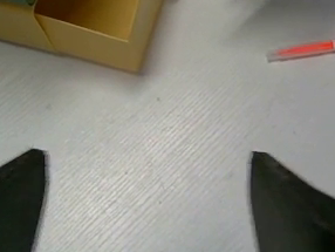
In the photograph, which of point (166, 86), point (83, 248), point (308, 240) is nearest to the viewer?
point (308, 240)

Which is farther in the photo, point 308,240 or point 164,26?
point 164,26

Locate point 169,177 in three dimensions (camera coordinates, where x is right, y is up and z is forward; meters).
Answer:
(0.001, -0.039, 0.355)

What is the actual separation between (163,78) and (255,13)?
3.87 inches

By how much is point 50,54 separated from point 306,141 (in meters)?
0.221

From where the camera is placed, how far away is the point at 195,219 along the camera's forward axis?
0.345 m

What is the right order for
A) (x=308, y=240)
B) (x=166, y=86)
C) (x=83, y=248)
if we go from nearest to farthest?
1. (x=308, y=240)
2. (x=83, y=248)
3. (x=166, y=86)

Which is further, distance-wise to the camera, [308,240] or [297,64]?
[297,64]

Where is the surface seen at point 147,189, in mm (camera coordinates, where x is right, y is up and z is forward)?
(-15, -48, 353)

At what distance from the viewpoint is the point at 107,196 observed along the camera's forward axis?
1.156 feet

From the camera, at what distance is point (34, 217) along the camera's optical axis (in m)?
0.136

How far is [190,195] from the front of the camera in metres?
0.350

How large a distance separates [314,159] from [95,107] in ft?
0.580

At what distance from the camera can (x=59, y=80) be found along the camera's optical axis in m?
0.381

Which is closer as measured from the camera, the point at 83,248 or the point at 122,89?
the point at 83,248

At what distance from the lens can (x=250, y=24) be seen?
389mm

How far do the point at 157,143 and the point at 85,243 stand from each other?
9.2cm

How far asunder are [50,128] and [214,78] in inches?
5.47

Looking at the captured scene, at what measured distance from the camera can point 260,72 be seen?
14.82 inches

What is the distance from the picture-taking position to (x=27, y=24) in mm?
339

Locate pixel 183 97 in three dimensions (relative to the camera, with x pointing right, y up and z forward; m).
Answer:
(0.013, 0.023, 0.373)

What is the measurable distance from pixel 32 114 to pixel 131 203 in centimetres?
11.0

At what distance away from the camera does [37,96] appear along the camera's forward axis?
14.86 inches
